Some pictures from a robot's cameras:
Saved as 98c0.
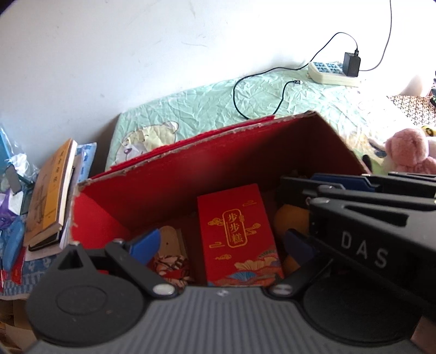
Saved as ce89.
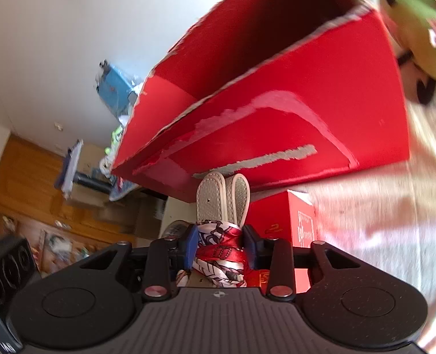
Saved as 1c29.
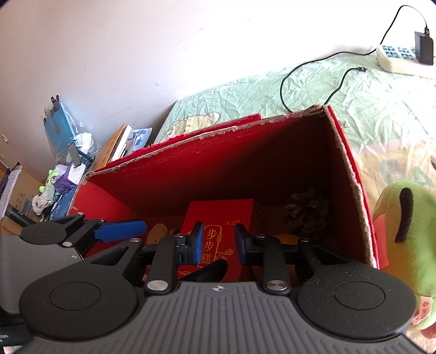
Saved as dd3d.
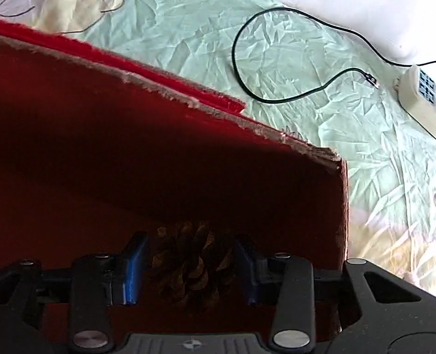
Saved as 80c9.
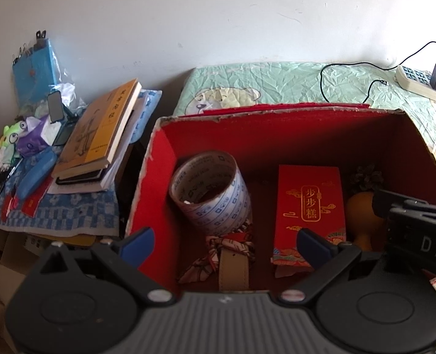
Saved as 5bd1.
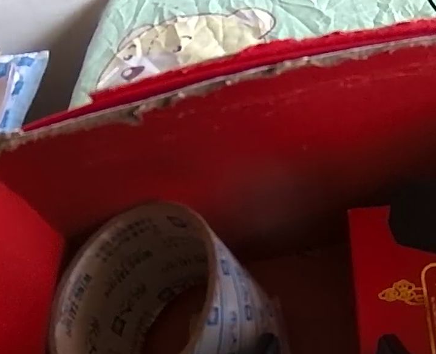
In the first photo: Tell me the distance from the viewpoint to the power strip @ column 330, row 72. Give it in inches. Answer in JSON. {"result_in": 17.8}
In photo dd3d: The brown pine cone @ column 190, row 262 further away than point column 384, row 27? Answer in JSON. {"result": false}
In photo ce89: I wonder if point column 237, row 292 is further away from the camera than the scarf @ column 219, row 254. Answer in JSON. {"result": false}
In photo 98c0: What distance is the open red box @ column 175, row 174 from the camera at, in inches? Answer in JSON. {"result_in": 8.8}
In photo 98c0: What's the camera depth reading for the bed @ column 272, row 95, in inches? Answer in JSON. {"result_in": 18.0}
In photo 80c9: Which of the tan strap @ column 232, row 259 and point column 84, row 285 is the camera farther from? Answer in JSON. {"result": "tan strap @ column 232, row 259"}
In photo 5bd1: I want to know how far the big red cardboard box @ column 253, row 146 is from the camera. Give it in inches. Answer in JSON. {"result_in": 6.4}
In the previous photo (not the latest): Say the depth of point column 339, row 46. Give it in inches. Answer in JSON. {"result_in": 18.2}
